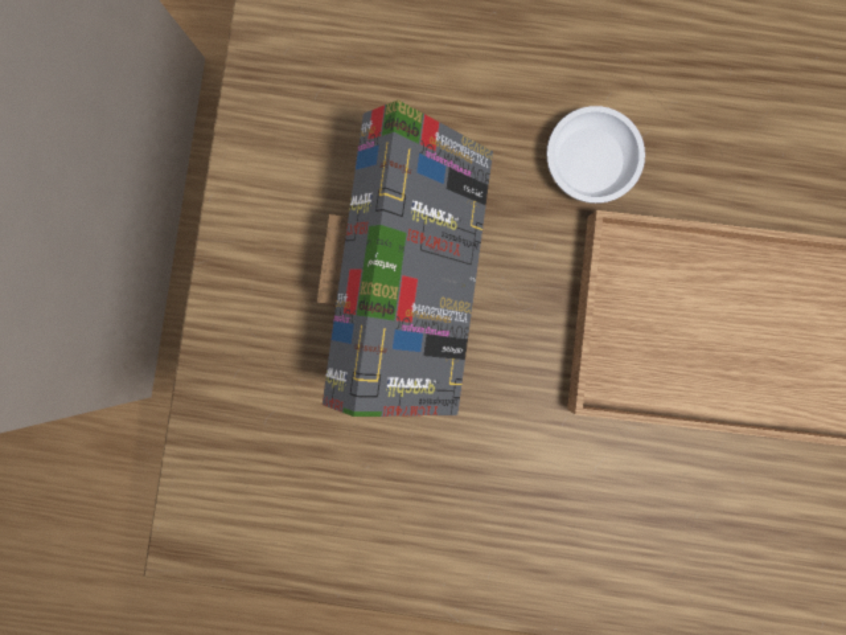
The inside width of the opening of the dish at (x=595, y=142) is 2 inches.
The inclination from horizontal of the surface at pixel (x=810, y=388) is 0°.
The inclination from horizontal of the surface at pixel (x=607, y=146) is 0°.
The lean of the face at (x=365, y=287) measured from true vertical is 44°.
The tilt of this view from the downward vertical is 2°.
